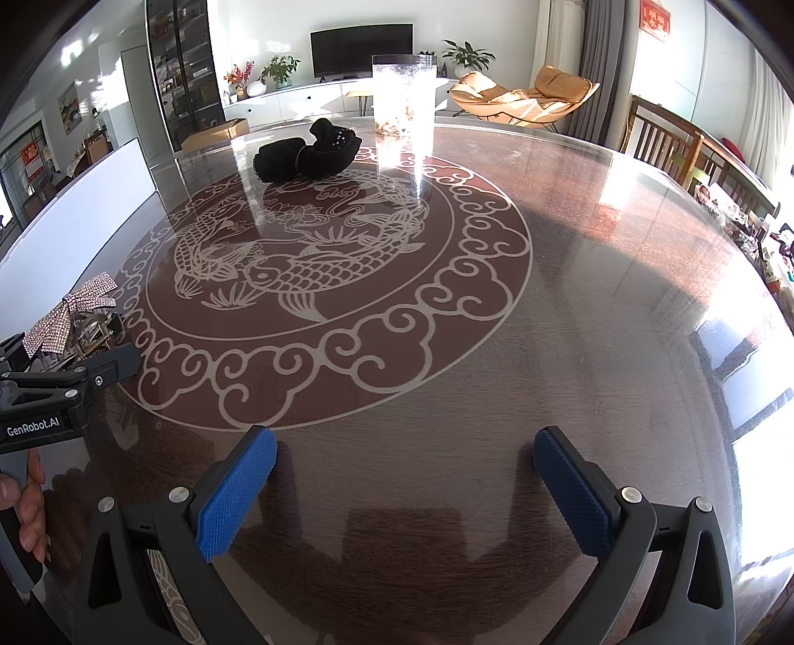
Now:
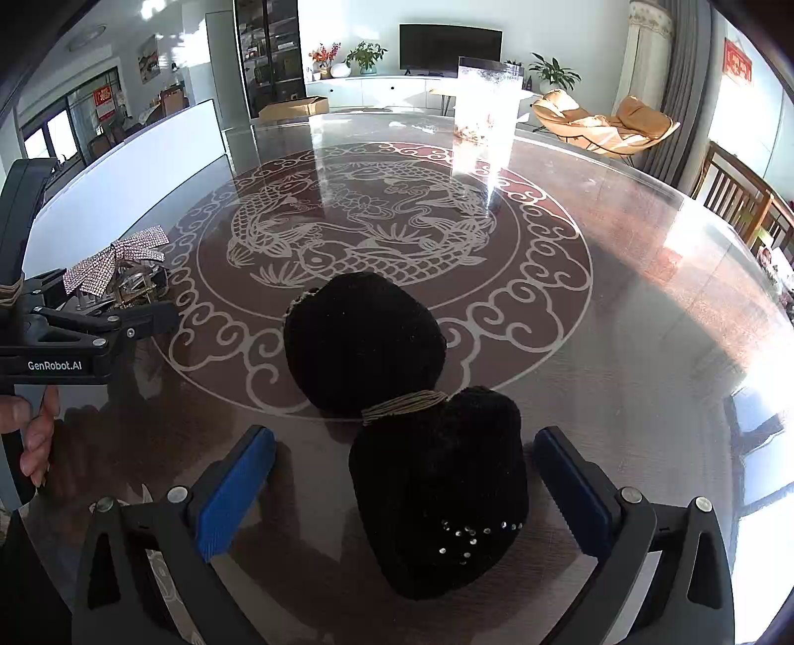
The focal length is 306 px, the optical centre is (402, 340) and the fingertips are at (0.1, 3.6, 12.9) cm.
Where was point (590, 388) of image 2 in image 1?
[549, 342]
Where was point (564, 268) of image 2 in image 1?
[502, 238]
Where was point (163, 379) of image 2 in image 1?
[137, 424]
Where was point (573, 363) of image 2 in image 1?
[528, 323]
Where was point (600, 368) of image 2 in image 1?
[555, 322]
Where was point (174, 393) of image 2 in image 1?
[152, 435]
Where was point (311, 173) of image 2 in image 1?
[243, 194]
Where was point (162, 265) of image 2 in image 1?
[115, 311]
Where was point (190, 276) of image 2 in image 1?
[144, 316]
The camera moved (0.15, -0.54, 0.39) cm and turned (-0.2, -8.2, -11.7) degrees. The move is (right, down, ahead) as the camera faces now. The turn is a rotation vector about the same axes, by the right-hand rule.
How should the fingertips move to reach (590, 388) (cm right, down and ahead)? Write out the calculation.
Match in image 1: (549, 342)
Lens distortion: too large to triangulate
Depth by eye: about 12.6 cm
Right of the camera: about 9.1 cm
Down from the camera: about 2.3 cm
Offset = (right, down, depth) - fingertips = (9.1, 2.3, 12.6) - (0.1, 3.6, 12.9) = (9.0, -1.3, -0.3) cm
Between the fingers? no
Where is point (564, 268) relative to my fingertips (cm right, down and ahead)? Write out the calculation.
Match in image 1: (502, 238)
Lens distortion: too large to triangulate
Depth by eye: about 17.7 cm
Right of the camera: about 10.6 cm
Down from the camera: about -4.7 cm
Offset = (right, down, depth) - fingertips = (10.6, -4.7, 17.7) - (0.1, 3.6, 12.9) = (10.5, -8.3, 4.8) cm
Between the fingers? no
